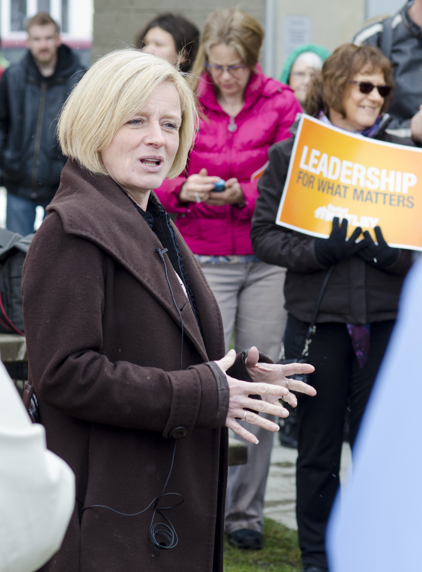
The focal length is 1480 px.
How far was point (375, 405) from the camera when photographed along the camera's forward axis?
175cm

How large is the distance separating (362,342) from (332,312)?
0.18m

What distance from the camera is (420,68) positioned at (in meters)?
7.90

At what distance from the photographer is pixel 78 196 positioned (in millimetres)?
3746

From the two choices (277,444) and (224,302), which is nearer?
(224,302)

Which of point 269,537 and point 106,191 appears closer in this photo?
point 106,191

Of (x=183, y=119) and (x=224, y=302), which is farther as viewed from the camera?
(x=224, y=302)

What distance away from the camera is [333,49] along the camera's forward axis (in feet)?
49.0

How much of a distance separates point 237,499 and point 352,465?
542cm

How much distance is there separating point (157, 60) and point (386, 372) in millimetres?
2512

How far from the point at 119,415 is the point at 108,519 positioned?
0.28 meters

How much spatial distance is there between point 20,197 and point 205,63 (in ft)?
12.7

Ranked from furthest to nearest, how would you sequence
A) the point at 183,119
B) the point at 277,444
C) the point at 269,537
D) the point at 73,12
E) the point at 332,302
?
the point at 73,12 → the point at 277,444 → the point at 269,537 → the point at 332,302 → the point at 183,119

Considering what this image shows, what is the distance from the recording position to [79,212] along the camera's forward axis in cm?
360

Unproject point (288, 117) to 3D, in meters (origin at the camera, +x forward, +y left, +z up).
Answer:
(7.58, -0.40, 0.87)

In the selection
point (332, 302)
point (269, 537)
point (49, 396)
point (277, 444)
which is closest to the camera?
point (49, 396)

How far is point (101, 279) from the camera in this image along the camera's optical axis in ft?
11.6

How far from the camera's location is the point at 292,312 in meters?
6.67

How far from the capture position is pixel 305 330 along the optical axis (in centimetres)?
657

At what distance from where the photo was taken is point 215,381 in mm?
3500

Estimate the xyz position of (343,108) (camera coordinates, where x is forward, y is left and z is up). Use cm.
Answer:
(679, -61, 82)

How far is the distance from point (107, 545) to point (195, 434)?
50cm

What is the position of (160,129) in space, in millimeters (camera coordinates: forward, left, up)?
(4109, 141, 436)
